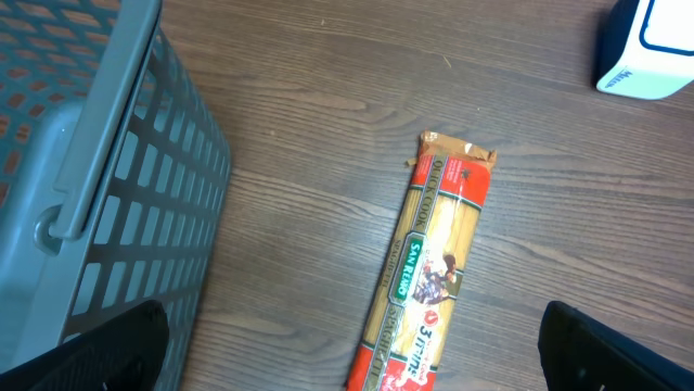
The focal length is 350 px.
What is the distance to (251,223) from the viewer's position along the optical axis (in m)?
0.421

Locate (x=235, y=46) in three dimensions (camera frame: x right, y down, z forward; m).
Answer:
(-0.148, -0.198, 0.461)

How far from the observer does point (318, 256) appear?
414 millimetres

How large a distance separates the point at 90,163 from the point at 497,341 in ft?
1.358

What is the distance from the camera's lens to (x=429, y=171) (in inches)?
15.88

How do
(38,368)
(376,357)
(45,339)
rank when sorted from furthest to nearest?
1. (376,357)
2. (45,339)
3. (38,368)

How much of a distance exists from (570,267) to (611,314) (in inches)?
2.64

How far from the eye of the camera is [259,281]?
1.343 ft

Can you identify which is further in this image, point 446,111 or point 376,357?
point 446,111

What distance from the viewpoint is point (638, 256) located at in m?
0.413

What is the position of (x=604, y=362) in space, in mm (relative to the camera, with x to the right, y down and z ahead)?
(51, 33, 69)

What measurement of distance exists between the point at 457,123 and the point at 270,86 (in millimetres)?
241

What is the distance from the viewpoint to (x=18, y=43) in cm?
30.7

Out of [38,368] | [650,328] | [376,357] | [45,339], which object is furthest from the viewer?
[650,328]

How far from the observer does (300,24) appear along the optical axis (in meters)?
0.466

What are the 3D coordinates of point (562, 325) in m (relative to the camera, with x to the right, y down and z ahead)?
(0.051, 0.031, 0.084)

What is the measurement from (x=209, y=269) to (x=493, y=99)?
408 mm

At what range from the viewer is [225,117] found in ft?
1.455

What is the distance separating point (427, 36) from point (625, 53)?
0.736ft

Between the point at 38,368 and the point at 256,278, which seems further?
the point at 256,278

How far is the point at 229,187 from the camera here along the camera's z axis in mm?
428

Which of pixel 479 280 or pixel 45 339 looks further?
pixel 479 280

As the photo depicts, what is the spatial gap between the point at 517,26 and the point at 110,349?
1.786 feet
